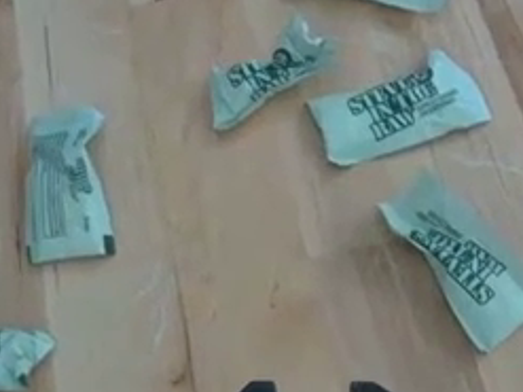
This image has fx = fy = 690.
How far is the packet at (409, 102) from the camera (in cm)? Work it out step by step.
Real size ≈ 5.8 cm
Opposite edges: (322, 132), (475, 81)
Size in the image = sqrt((475 - 322)^2 + (132 - 81)^2) = 161 px
Distance from the camera = focal length * real size / size in the image = 690 * 5.8 / 161 = 24.9 cm
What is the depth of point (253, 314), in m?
0.23
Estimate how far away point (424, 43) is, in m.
0.26
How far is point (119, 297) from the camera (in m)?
0.23
